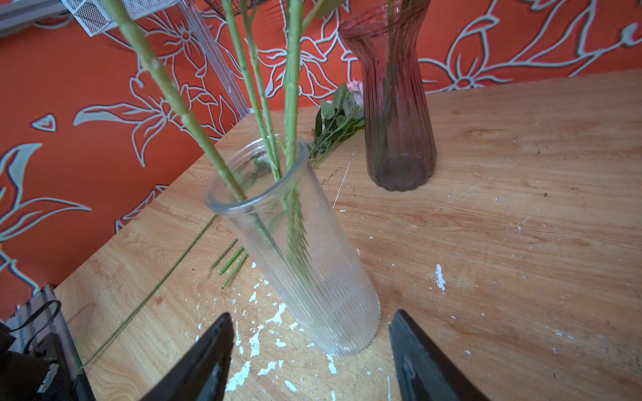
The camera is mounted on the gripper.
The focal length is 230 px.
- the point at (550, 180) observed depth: 0.276 metres.
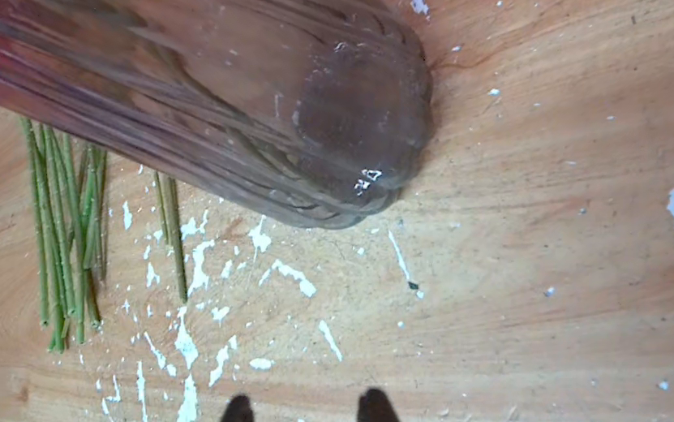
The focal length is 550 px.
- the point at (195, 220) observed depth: 0.341 metres.
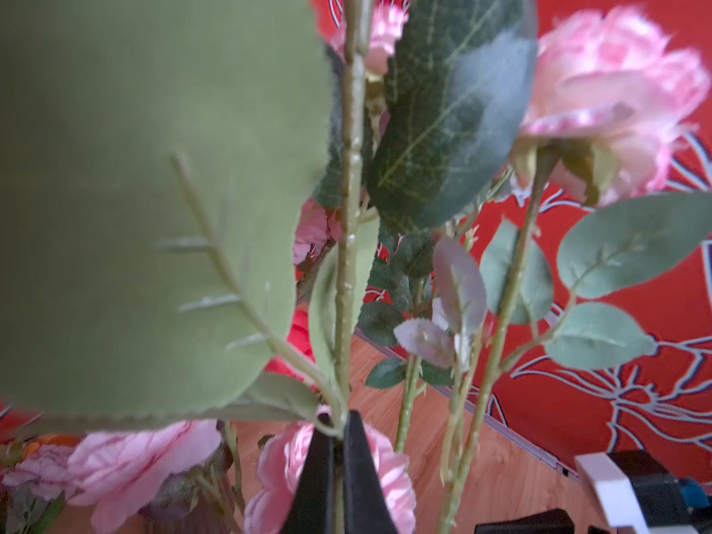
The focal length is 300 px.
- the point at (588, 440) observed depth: 0.592 metres.
